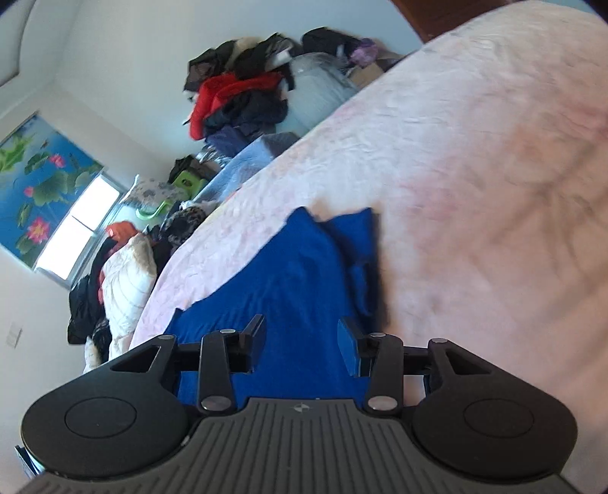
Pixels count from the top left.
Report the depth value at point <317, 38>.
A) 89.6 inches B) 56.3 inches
B
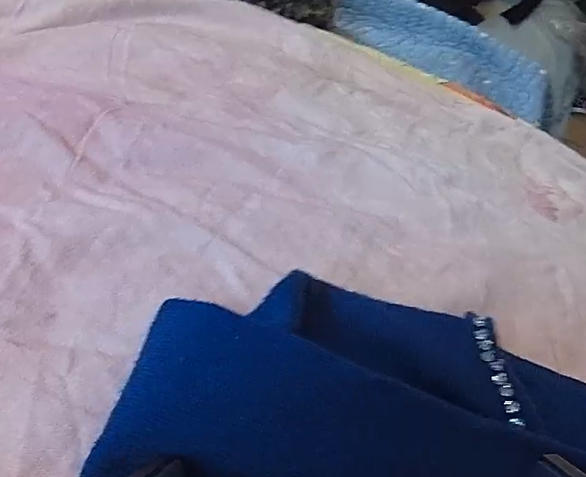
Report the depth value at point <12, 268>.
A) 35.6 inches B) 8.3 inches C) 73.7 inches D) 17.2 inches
B
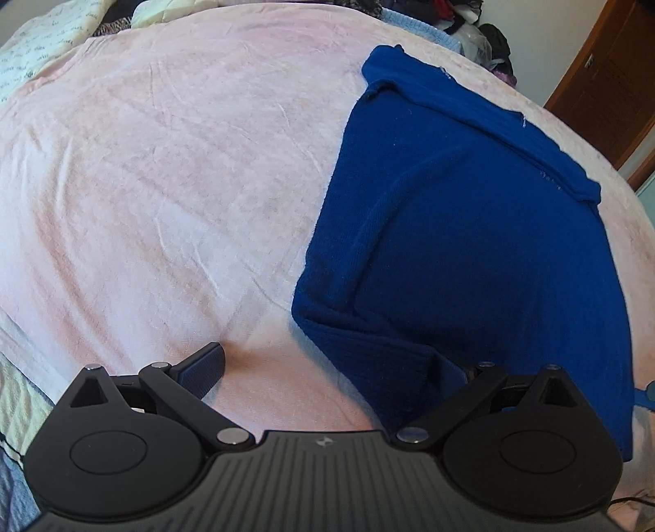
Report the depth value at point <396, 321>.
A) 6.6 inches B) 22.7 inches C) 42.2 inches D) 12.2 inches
A
